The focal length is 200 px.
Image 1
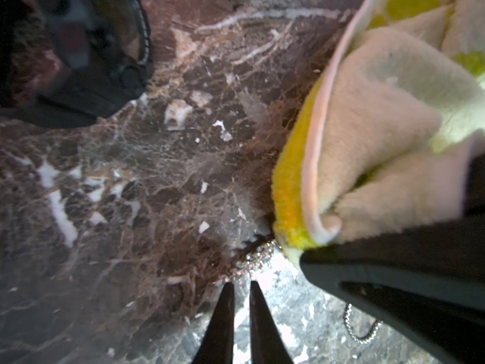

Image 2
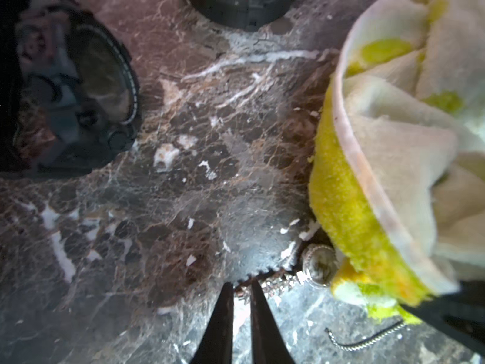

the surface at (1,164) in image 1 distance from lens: 0.092 metres
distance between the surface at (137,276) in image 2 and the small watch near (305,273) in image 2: 0.102 metres
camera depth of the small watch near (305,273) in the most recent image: 0.134 metres
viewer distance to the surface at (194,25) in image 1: 0.111 metres
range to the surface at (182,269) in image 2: 0.121 metres
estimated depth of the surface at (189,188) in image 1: 0.111 metres
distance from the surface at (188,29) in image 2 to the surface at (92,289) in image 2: 0.152 metres
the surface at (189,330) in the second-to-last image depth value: 0.111 metres
